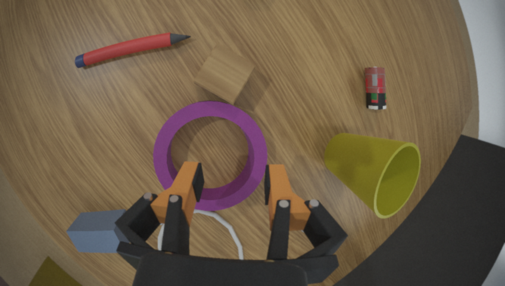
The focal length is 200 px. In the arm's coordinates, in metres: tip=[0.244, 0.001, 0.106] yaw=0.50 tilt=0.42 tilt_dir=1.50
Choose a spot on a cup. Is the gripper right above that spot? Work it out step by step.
Cup: pixel (369, 167)
Going straight down, the gripper lands at: (222, 145)
Error right in the picture ~ 0.109 m
Error up in the picture ~ -0.003 m
Picture right, in the arm's axes = (cos(yaw), sin(yaw)) = (cos(0.50), sin(0.50)) = (0.878, 0.479)
Picture up, in the arm's axes = (-sin(yaw), cos(yaw)) = (-0.479, 0.878)
Move = error right * picture right + error up * picture up = 0.109 * (0.878, 0.479) + (-0.003) * (-0.479, 0.878) = (0.097, 0.050) m
New position = tip + move = (0.244, 0.001) + (0.097, 0.050) = (0.341, 0.051) m
Length of the move = sqrt(0.097**2 + 0.050**2) = 0.109 m
Lined up (within 0.02 m)? 0.109 >= 0.02, so no
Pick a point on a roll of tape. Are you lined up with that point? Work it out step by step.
Roll of tape: pixel (236, 186)
Going straight down, the gripper lands at: (222, 145)
Error right in the picture ~ 0.011 m
Error up in the picture ~ -0.036 m
Picture right, in the arm's axes = (cos(yaw), sin(yaw)) = (cos(0.50), sin(0.50)) = (0.878, 0.479)
Picture up, in the arm's axes = (-sin(yaw), cos(yaw)) = (-0.479, 0.878)
Move = error right * picture right + error up * picture up = 0.011 * (0.878, 0.479) + (-0.036) * (-0.479, 0.878) = (0.027, -0.026) m
New position = tip + move = (0.244, 0.001) + (0.027, -0.026) = (0.271, -0.025) m
Length of the move = sqrt(0.027**2 + (-0.026)**2) = 0.037 m
Lined up (within 0.02 m)? 0.037 >= 0.02, so no
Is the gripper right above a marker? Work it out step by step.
Marker: pixel (128, 47)
Going straight down, the gripper lands at: (222, 145)
Error right in the picture ~ -0.086 m
Error up in the picture ~ 0.094 m
Picture right, in the arm's axes = (cos(yaw), sin(yaw)) = (cos(0.50), sin(0.50)) = (0.878, 0.479)
Picture up, in the arm's axes = (-sin(yaw), cos(yaw)) = (-0.479, 0.878)
Move = error right * picture right + error up * picture up = -0.086 * (0.878, 0.479) + 0.094 * (-0.479, 0.878) = (-0.121, 0.041) m
New position = tip + move = (0.244, 0.001) + (-0.121, 0.041) = (0.123, 0.042) m
Length of the move = sqrt((-0.121)**2 + 0.041**2) = 0.128 m
Lined up (within 0.02 m)? 0.128 >= 0.02, so no
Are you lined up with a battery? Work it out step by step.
Battery: pixel (375, 88)
Going straight down, the gripper lands at: (222, 145)
Error right in the picture ~ 0.169 m
Error up in the picture ~ 0.067 m
Picture right, in the arm's axes = (cos(yaw), sin(yaw)) = (cos(0.50), sin(0.50)) = (0.878, 0.479)
Picture up, in the arm's axes = (-sin(yaw), cos(yaw)) = (-0.479, 0.878)
Move = error right * picture right + error up * picture up = 0.169 * (0.878, 0.479) + 0.067 * (-0.479, 0.878) = (0.116, 0.140) m
New position = tip + move = (0.244, 0.001) + (0.116, 0.140) = (0.360, 0.141) m
Length of the move = sqrt(0.116**2 + 0.140**2) = 0.182 m
Lined up (within 0.02 m)? 0.182 >= 0.02, so no
